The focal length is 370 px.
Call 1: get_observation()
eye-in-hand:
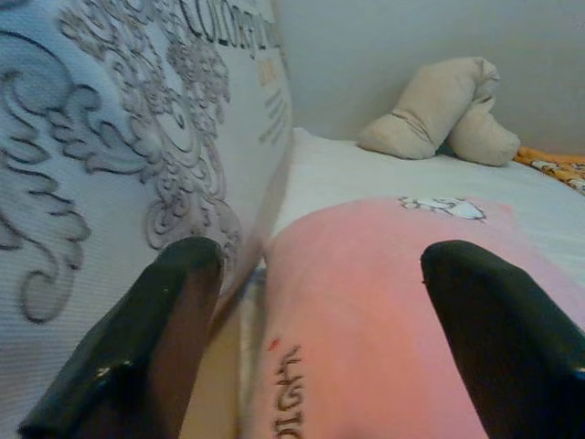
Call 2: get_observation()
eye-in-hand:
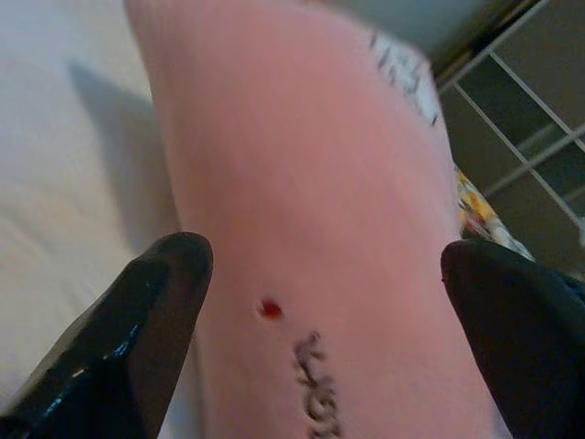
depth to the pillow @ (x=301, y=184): 19 centimetres
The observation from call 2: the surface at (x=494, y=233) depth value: 97 centimetres
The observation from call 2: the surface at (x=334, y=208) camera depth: 19 centimetres
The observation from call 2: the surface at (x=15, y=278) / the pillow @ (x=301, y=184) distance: 15 centimetres
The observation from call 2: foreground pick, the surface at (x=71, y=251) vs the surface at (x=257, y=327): the surface at (x=257, y=327)
